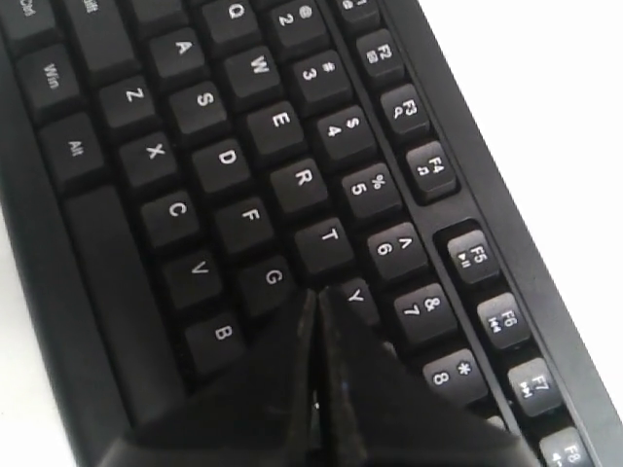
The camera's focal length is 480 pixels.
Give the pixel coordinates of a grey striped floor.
no grey striped floor in view
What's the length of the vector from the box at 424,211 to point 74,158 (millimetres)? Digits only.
not in view
Range to point 291,383 (millimetres)? Digits only.
72
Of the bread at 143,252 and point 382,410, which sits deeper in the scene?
bread not visible
What's the spatial distance between point 257,293 and point 483,233 (millimetres)? Digits only.
64
is there a keyboard here
(yes/no)
yes
